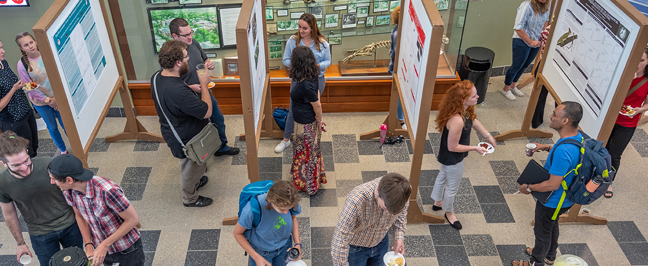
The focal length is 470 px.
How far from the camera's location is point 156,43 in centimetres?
610

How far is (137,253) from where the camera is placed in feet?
11.5

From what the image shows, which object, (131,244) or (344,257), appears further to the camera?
(131,244)

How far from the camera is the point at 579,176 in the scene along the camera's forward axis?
3607mm

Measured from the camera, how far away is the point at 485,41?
285 inches

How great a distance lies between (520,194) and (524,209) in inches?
10.2

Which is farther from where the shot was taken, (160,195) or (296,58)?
(160,195)

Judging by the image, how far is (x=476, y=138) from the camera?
6091mm

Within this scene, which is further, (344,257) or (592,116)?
(592,116)

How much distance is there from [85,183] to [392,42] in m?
3.86

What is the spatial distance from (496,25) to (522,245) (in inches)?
151

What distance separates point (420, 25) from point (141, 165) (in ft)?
11.9

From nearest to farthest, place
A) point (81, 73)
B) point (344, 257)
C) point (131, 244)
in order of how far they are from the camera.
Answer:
point (344, 257), point (131, 244), point (81, 73)

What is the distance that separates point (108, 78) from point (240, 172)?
1725mm

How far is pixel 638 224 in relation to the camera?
469 centimetres

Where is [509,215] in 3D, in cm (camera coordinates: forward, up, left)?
(481, -85, -189)

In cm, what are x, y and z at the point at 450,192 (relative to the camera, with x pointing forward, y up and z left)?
(449, -57, -121)

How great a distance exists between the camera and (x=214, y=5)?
5.90m

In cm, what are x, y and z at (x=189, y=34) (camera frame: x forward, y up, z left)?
(492, 104, 141)

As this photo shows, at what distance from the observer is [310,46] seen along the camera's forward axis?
17.2ft

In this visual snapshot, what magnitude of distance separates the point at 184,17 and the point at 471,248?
4350 millimetres

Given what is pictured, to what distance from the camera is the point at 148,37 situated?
6.04 metres

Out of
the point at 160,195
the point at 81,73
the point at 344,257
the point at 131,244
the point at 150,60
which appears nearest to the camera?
the point at 344,257
